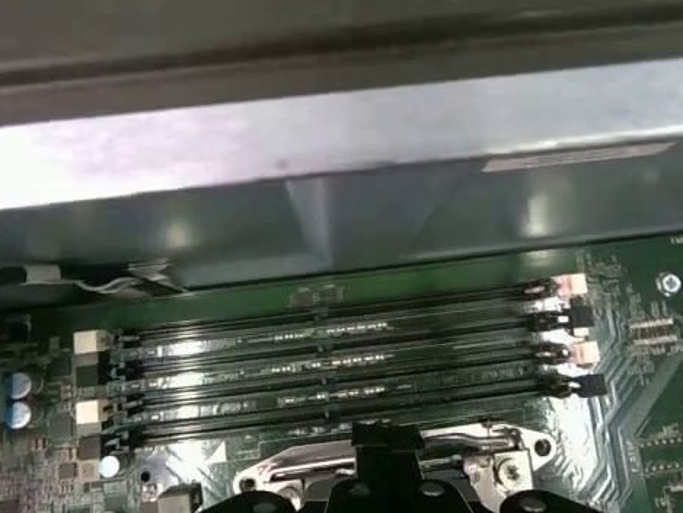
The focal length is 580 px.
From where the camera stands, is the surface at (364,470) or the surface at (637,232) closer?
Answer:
the surface at (364,470)
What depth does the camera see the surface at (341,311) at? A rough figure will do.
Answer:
19 centimetres
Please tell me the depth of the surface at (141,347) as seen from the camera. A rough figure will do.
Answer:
19 centimetres
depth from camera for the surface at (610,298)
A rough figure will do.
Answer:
20 centimetres
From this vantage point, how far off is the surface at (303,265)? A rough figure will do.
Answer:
18 centimetres
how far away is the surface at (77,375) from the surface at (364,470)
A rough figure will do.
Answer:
10 centimetres
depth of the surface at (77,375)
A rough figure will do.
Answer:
18 centimetres
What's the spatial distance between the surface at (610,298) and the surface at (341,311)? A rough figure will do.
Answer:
9 centimetres
